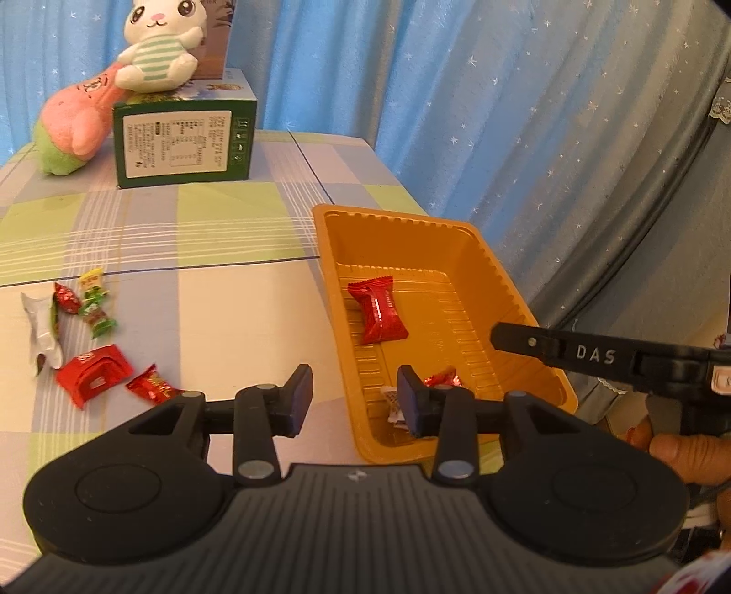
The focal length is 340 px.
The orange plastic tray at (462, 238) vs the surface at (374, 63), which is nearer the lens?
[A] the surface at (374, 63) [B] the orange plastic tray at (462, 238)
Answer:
[B] the orange plastic tray at (462, 238)
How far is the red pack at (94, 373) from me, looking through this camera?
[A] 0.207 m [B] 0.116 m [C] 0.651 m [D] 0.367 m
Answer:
[A] 0.207 m
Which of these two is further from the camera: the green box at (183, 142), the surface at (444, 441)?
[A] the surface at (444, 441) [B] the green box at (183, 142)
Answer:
[B] the green box at (183, 142)
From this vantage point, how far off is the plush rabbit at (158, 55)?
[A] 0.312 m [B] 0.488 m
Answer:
[A] 0.312 m
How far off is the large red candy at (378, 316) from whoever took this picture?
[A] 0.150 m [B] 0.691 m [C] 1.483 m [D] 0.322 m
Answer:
[D] 0.322 m
